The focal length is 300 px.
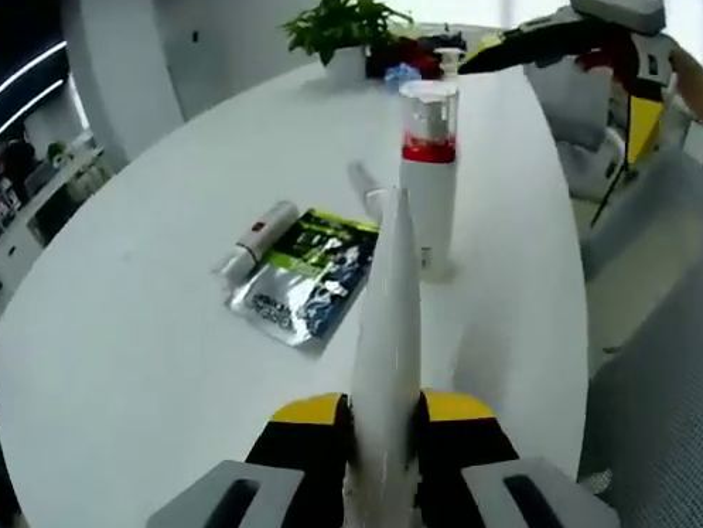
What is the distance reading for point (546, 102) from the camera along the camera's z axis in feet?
3.423

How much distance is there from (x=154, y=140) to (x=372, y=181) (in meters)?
2.684

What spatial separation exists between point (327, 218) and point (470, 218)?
0.544ft

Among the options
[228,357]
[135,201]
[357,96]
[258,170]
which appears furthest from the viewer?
[357,96]

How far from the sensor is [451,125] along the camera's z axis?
0.176 m

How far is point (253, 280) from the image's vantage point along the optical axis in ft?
0.981

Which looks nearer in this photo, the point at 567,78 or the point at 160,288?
the point at 160,288

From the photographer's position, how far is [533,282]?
24.8 cm

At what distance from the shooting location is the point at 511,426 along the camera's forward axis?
0.550 ft

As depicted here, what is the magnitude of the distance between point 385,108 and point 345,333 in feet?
1.827

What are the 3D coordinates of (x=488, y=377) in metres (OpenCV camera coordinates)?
(0.102, 0.086, 0.198)

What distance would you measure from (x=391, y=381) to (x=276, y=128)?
2.169ft

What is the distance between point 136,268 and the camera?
35.7 centimetres

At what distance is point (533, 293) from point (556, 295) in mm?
25

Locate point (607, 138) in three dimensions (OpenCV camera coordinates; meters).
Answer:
(1.177, -0.596, 0.921)

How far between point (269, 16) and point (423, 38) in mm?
1569

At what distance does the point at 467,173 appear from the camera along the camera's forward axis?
38.4 cm

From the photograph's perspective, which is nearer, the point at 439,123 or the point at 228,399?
the point at 439,123

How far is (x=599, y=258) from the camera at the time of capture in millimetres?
248

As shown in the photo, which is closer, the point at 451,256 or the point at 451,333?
the point at 451,333

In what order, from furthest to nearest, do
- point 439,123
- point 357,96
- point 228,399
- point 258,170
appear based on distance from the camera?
point 357,96
point 258,170
point 228,399
point 439,123

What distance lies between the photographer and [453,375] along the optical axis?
20.5 centimetres

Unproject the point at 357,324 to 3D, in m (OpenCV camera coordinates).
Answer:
(0.005, 0.051, 0.249)
